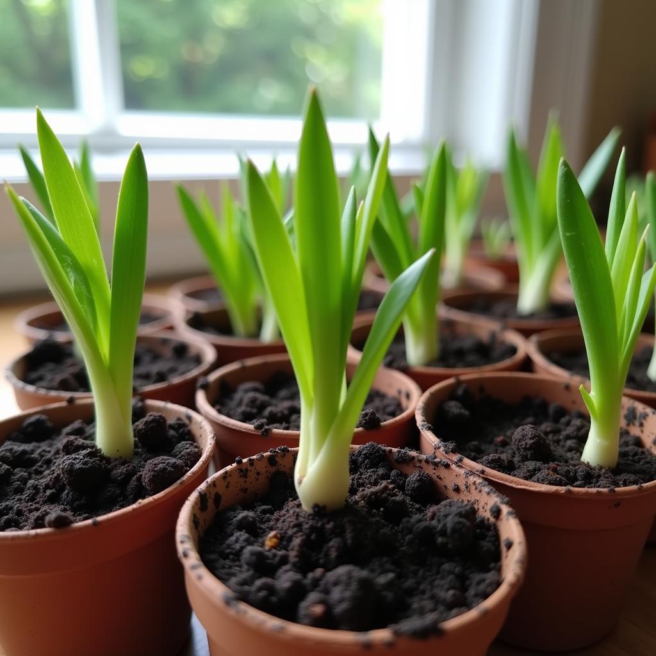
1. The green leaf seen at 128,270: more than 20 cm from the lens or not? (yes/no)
yes
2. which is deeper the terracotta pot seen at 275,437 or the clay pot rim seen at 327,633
the terracotta pot
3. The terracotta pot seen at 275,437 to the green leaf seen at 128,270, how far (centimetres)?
around 8.7 cm
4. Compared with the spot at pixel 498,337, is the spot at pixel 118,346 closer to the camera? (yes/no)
yes
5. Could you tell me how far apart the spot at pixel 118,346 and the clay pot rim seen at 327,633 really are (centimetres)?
around 14.1 cm
